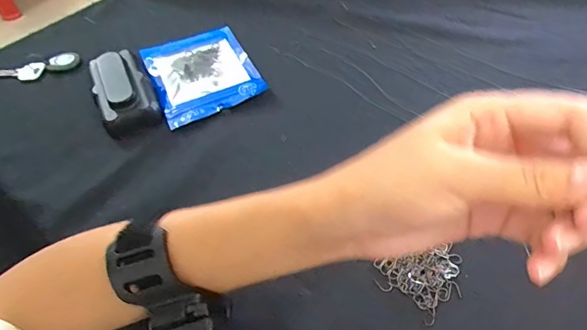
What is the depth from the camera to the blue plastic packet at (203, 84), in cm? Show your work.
Edges: (155, 91), (247, 54)
True span parallel to the image plane ~ 10.6 cm
Span in the image = sqrt((247 - 155)**2 + (91 - 54)**2) = 99 px
Focal length ~ 410 px
Distance = focal length * true span / span in the image = 410 * 10.6 / 99 = 43.9 cm
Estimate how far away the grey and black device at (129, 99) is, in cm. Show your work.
Edges: (106, 52), (136, 131)
True span parallel to the image plane ~ 8.4 cm
Span in the image = sqrt((136 - 106)**2 + (131 - 52)**2) = 85 px
Distance = focal length * true span / span in the image = 410 * 8.4 / 85 = 40.5 cm
